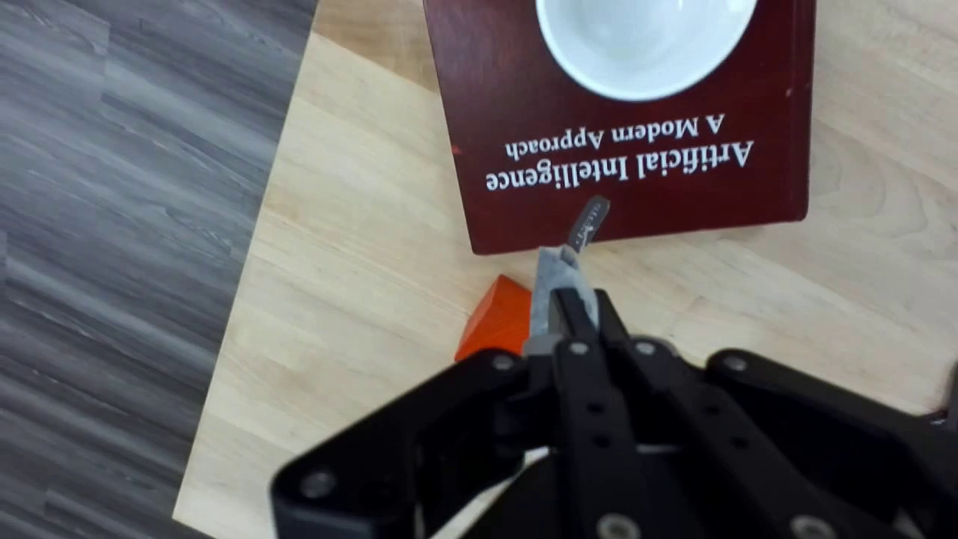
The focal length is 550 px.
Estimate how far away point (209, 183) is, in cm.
137.8
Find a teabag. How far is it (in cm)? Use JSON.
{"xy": [551, 275], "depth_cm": 18.3}
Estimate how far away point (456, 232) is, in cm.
38.4
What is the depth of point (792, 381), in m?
0.114
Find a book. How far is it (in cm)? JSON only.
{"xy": [517, 221], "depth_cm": 33.7}
